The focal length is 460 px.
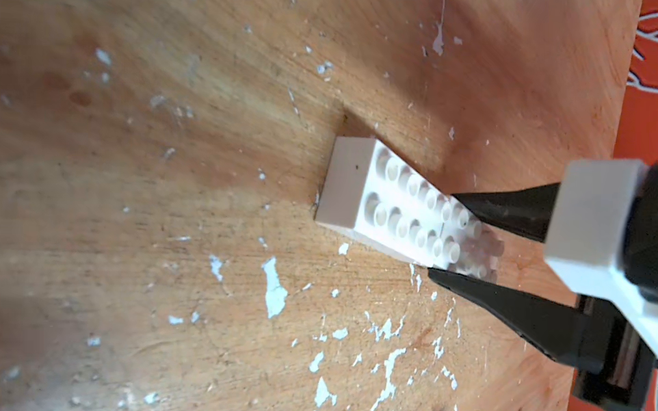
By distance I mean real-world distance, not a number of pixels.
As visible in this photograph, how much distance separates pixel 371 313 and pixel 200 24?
12.5 centimetres

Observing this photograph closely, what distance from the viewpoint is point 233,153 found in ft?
0.475

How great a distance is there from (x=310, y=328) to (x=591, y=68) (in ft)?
1.429

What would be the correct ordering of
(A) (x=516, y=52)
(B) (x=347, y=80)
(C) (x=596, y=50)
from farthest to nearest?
(C) (x=596, y=50) → (A) (x=516, y=52) → (B) (x=347, y=80)

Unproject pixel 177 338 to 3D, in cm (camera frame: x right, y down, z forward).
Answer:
(-4.2, 3.6, 13.5)

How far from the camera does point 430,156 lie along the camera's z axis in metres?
0.230

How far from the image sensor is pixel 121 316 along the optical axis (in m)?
0.123

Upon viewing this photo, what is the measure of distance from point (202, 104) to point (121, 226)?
0.037m

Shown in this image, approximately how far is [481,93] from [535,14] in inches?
3.97

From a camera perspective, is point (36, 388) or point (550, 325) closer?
point (36, 388)

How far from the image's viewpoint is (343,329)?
19.1cm

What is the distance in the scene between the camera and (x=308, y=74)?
0.539ft

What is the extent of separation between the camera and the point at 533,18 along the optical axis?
319 millimetres

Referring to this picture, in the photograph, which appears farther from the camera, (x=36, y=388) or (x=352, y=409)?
(x=352, y=409)

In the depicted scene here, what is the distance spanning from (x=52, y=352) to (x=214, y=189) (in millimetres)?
54

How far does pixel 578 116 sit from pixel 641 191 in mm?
369

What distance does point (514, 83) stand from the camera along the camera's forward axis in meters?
0.305

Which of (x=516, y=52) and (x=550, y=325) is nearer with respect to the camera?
(x=550, y=325)

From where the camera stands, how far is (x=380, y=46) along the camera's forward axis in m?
0.193

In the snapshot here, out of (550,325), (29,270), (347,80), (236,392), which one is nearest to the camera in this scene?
(29,270)

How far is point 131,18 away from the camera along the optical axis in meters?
0.121

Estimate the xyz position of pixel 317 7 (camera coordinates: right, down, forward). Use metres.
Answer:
(-0.002, -0.061, 0.165)

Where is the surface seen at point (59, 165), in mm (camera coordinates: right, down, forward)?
(-57, -7, 112)
